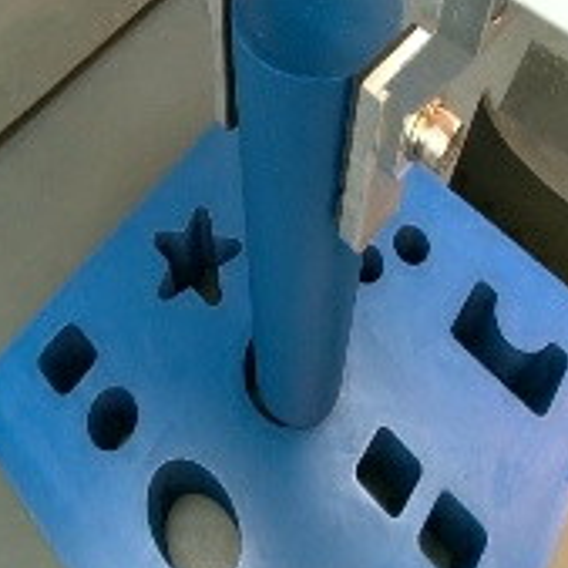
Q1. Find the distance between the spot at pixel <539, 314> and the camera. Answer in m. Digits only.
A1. 0.263

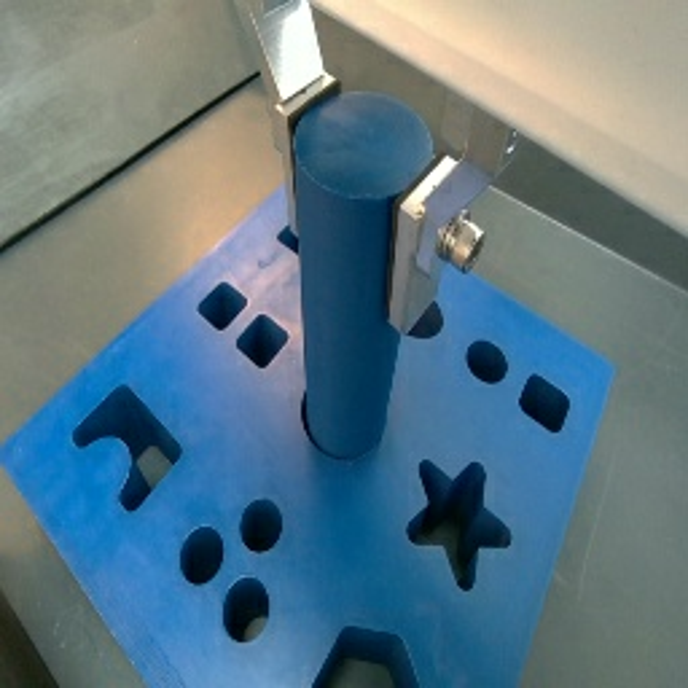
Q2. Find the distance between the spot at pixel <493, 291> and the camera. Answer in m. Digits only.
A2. 0.256

